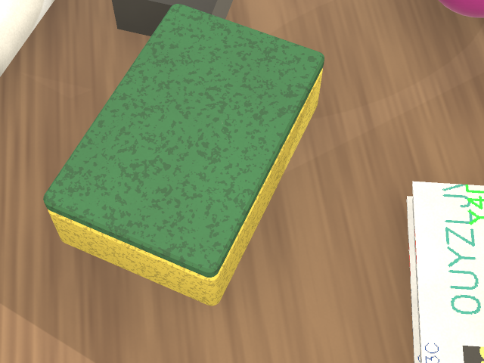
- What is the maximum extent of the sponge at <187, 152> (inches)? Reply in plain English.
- End to end, the sponge at <187, 152> spans about 4.2 inches.
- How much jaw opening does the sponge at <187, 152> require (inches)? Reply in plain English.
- The true width of the sponge at <187, 152> is 2.8 inches.
